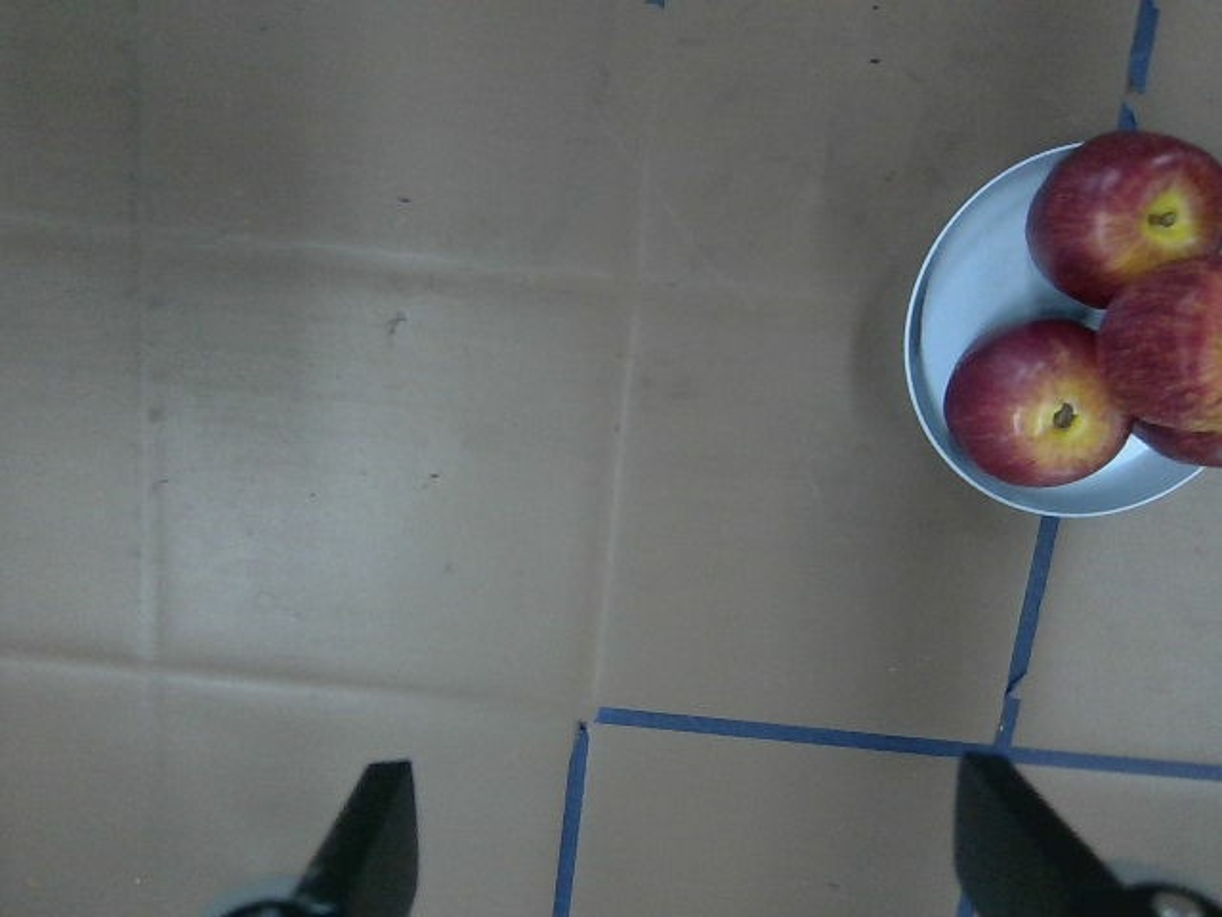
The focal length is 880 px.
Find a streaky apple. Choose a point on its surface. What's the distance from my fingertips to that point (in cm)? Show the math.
Where the fingertips would meet: pixel (682, 784), depth ~ 16.0 cm
Streaky apple: pixel (1033, 415), depth ~ 39.2 cm
Ahead = object depth - fingertip depth = 39.2 - 16.0 = 23.2 cm
Right of the fingertips ~ 17.2 cm
Down from the fingertips ~ -7.7 cm
Distance = sqrt(ahead**2 + right**2 + down**2) = sqrt(23.2**2 + 17.2**2 + (-7.7)**2) = 29.9 cm
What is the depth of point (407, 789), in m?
0.14
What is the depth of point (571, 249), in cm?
44.5
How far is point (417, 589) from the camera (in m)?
0.48
